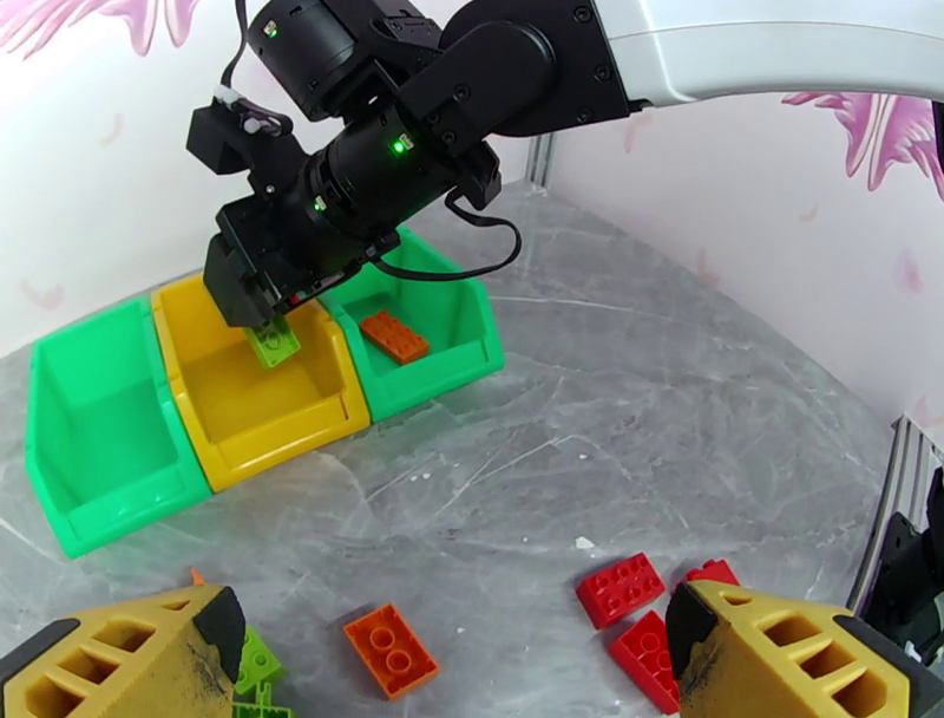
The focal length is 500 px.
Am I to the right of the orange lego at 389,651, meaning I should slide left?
yes

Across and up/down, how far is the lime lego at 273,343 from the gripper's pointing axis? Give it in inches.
left 4.7 in / down 1.5 in

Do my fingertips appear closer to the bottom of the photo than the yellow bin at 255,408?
yes

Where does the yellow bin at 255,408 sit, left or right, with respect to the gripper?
left

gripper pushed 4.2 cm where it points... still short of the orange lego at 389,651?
yes

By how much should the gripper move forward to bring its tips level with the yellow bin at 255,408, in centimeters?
25.8 cm

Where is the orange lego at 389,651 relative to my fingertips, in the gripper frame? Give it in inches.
left 1.5 in / down 6.1 in / forward 3.2 in

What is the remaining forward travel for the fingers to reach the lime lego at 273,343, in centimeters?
22.1 cm

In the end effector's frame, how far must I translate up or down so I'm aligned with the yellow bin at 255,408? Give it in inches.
down 4.3 in

